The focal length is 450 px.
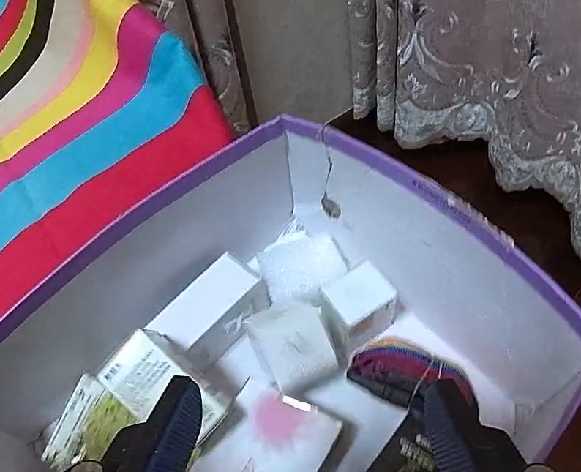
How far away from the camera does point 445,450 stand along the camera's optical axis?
0.301ft

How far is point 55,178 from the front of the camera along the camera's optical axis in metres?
0.300

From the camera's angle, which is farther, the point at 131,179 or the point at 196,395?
the point at 131,179

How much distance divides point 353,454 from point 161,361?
13.3cm

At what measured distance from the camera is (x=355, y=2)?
86.8 cm

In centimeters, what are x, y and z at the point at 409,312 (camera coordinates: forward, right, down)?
(31.6, 8.6, 5.5)

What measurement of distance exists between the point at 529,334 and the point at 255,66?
76.4 centimetres

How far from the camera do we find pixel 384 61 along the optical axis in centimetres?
93.9

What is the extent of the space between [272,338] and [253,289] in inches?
1.58

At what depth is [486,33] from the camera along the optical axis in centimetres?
75.9

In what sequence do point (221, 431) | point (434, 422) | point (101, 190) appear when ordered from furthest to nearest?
point (101, 190)
point (221, 431)
point (434, 422)

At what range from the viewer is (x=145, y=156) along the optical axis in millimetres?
297

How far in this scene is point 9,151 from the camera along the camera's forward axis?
0.339m

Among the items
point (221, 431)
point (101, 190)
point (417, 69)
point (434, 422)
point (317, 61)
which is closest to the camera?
point (434, 422)

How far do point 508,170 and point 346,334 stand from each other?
2.532 ft

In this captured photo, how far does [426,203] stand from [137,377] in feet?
0.616

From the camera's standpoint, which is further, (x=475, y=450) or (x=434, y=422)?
(x=434, y=422)

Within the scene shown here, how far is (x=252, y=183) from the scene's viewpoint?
305 mm

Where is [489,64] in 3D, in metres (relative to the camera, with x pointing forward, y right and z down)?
(0.813, 0.402, -0.359)

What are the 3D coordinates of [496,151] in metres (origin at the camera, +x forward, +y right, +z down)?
(0.907, 0.449, -0.191)

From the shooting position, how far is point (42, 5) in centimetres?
38.3

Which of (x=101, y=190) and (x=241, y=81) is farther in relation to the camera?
(x=241, y=81)

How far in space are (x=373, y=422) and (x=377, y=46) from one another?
858 millimetres
